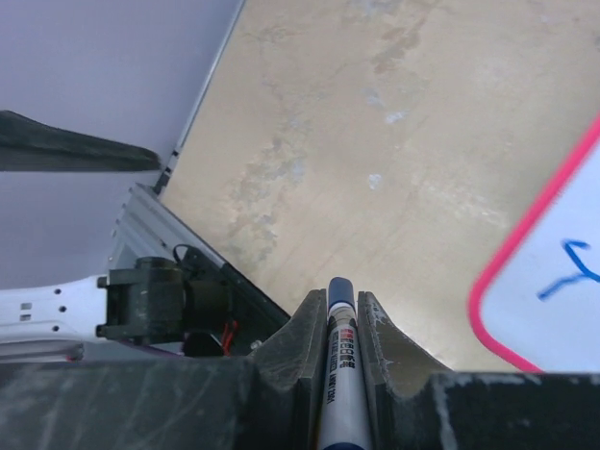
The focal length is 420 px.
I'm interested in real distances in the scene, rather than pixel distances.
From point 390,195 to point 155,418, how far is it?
15.91 inches

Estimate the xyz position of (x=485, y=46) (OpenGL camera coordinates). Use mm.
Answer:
(176, 170, -379)

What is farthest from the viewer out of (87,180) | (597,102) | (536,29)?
(87,180)

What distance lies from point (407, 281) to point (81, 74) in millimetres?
517

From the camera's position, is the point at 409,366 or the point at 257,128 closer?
the point at 409,366

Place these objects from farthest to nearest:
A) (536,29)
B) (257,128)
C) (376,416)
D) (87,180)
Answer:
(87,180) → (257,128) → (536,29) → (376,416)

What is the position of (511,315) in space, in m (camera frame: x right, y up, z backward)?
(0.101, -0.043, -0.188)

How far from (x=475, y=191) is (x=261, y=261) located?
271 millimetres

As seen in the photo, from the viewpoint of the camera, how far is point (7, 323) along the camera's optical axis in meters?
0.40

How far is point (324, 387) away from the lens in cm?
9.4

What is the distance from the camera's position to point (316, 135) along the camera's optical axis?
1.628ft

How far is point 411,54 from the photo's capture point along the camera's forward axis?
0.43 metres

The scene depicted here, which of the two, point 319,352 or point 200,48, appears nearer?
point 319,352

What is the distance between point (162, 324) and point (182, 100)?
0.41m

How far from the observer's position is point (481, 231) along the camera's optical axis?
0.36m

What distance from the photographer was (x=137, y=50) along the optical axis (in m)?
0.63

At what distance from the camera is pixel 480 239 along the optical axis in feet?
1.17

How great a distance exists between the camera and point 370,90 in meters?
0.46

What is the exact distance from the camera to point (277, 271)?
0.50m

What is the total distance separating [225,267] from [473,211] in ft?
1.07

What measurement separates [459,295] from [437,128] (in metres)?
0.16

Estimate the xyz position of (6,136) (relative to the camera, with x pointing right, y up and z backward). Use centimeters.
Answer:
(-8.8, 2.7, -13.7)
